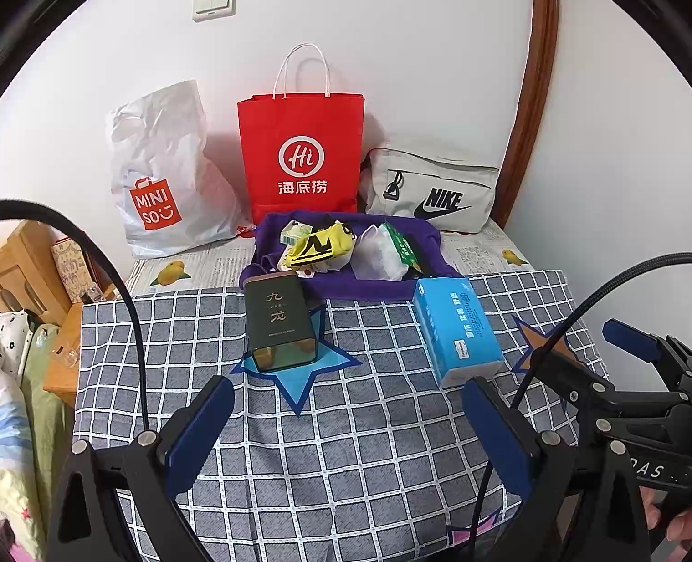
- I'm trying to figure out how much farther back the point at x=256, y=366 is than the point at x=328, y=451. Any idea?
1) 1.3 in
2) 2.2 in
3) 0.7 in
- 2
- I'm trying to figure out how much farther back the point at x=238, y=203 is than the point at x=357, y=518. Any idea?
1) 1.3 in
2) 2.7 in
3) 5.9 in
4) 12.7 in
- 4
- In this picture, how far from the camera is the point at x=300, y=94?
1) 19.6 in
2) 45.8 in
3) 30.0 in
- 1
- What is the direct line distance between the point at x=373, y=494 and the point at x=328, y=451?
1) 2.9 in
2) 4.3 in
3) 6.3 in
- 1
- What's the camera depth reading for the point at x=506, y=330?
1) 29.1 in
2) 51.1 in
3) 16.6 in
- 3
